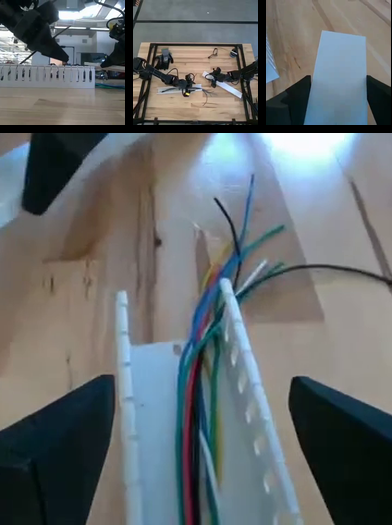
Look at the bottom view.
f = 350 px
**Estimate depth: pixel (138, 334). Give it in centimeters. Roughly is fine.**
approximately 19 centimeters

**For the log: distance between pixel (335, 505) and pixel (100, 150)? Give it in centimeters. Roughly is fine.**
approximately 31 centimeters

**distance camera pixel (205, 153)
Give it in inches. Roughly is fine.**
approximately 12 inches

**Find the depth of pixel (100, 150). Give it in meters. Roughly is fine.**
approximately 0.30 meters

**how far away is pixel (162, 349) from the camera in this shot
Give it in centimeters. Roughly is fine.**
approximately 19 centimeters

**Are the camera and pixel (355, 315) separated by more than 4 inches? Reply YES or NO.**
YES

